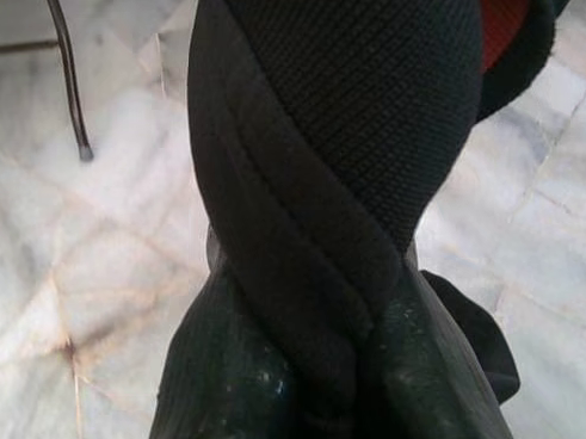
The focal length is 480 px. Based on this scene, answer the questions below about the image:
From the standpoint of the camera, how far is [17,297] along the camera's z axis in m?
0.81

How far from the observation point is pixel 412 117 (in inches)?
2.19

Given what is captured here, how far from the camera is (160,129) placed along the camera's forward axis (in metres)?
0.94

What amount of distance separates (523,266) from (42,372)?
0.81 meters

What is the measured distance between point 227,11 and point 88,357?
82.5 cm

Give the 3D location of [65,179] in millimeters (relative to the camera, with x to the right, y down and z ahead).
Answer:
(-445, -77, 897)

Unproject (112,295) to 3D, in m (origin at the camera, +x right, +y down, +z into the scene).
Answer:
(-0.312, 0.132, 0.807)

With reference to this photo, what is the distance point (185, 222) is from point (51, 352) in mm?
310

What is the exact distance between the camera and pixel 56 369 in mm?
765

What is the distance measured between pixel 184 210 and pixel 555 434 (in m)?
0.67

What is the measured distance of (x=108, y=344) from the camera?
77.8cm

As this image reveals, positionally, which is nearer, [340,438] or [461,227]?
[340,438]

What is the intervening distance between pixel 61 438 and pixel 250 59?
837 mm

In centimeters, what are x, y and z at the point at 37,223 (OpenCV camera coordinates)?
(-48.0, 0.9, 86.2)

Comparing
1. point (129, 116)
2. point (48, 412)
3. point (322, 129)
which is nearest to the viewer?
point (322, 129)

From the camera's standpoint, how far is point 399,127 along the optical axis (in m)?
0.06

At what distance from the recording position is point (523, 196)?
86.7 centimetres

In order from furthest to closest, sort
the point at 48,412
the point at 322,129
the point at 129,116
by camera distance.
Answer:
the point at 129,116, the point at 48,412, the point at 322,129

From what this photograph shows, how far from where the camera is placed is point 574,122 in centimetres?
92.5

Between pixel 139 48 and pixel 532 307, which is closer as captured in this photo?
pixel 532 307

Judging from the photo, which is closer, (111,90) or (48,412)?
(48,412)

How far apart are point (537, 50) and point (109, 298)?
2.738 feet

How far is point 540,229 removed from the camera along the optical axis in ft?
2.76
